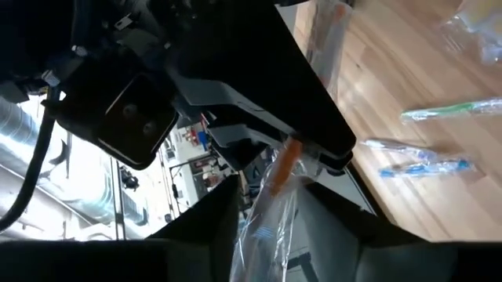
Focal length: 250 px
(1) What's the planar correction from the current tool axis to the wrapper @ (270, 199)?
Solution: It needs 0.3 cm to the left and 0.1 cm down.
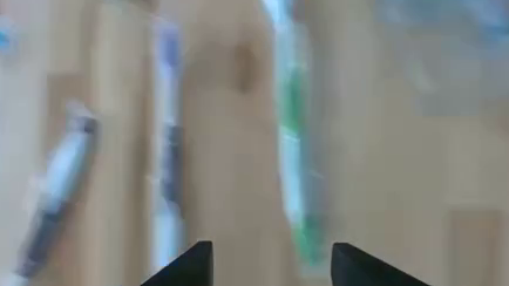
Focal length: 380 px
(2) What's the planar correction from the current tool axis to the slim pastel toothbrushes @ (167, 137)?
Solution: It needs 5.8 cm to the left and 0.7 cm up.
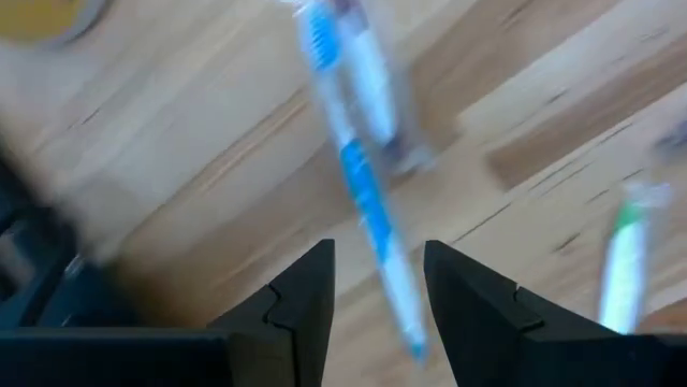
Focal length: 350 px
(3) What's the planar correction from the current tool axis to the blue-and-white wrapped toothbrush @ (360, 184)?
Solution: It needs 0.4 cm to the left and 0.3 cm up.
